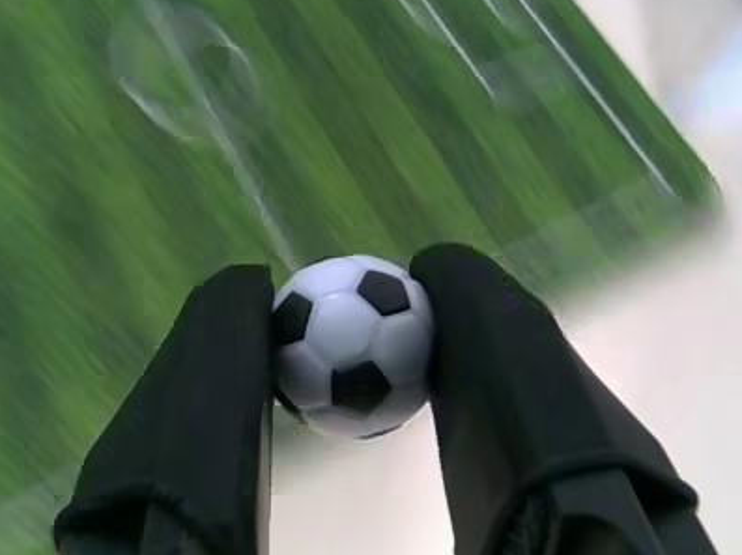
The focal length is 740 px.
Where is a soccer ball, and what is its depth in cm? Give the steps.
Position in the image: (356, 344)
Edge pixels: (354, 256), (354, 438)
Size in pixels = 438 - 256 = 182 px
True size: about 2.1 cm
Depth = focal length * true size / size in pixels = 740 * 2.1 / 182 = 8.5 cm
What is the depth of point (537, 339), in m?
0.073
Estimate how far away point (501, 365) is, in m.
0.070
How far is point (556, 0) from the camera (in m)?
0.240
